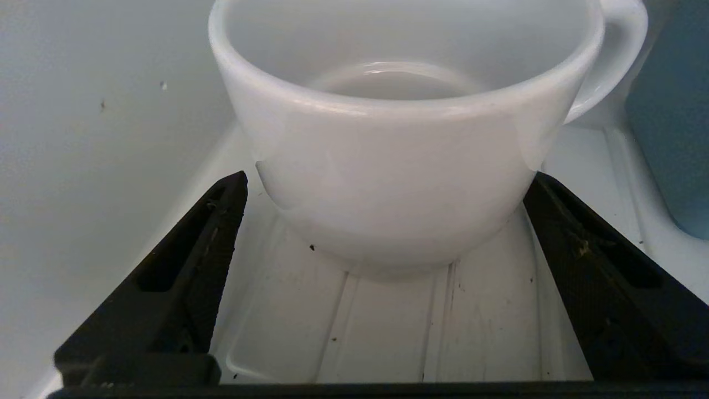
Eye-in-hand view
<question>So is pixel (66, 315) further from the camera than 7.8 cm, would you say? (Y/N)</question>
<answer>Y</answer>
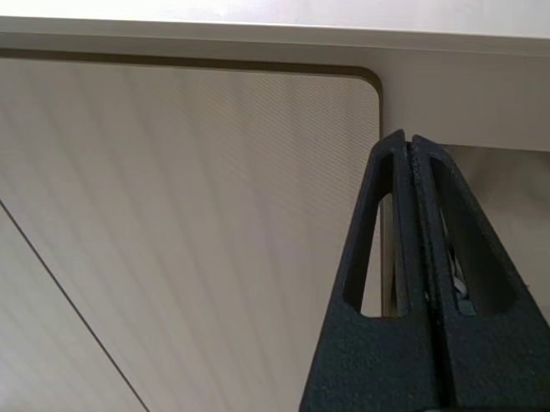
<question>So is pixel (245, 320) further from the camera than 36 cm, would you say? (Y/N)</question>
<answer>Y</answer>
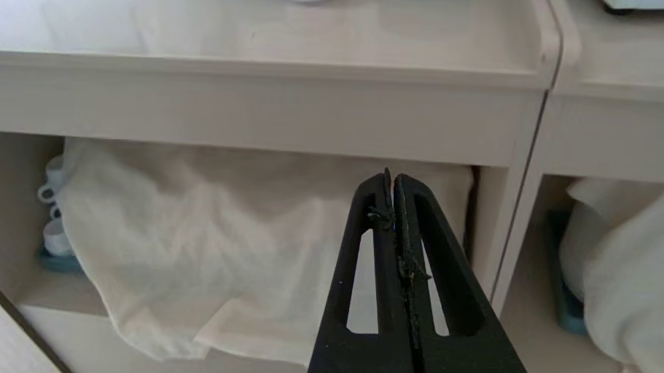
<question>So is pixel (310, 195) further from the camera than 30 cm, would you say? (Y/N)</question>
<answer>Y</answer>
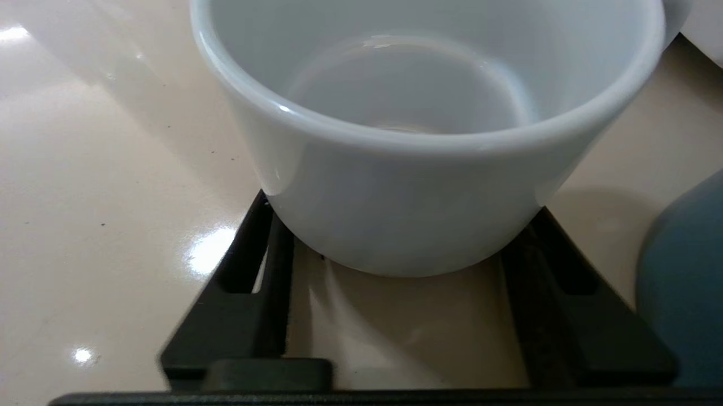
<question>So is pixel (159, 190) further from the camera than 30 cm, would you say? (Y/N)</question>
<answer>N</answer>
